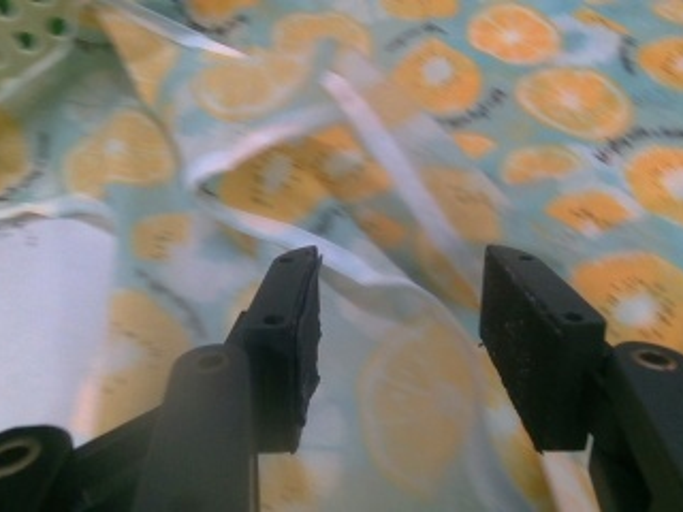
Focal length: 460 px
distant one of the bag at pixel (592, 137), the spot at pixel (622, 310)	the bag at pixel (592, 137)
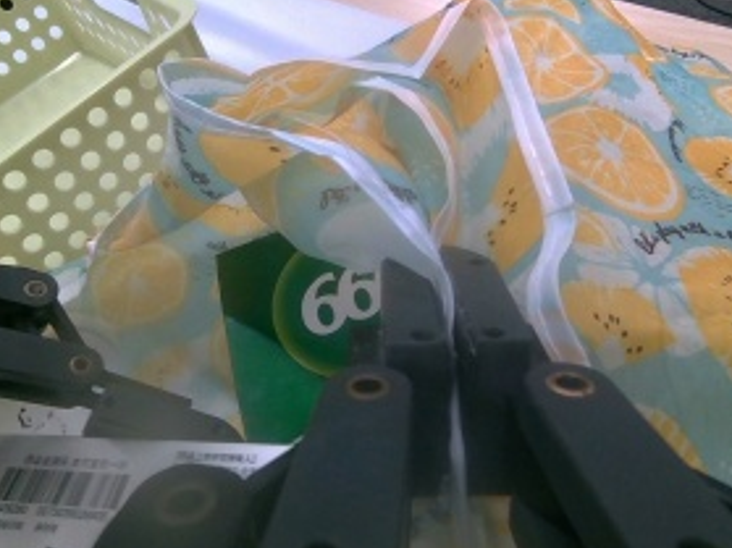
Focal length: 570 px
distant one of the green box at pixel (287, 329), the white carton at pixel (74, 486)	the green box
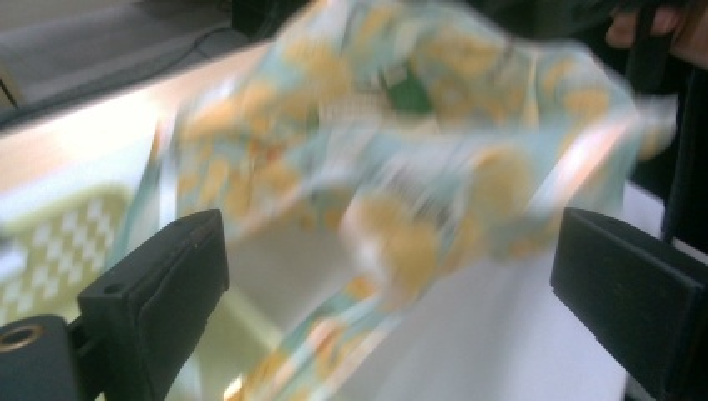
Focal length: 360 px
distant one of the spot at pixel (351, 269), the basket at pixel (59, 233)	the spot at pixel (351, 269)
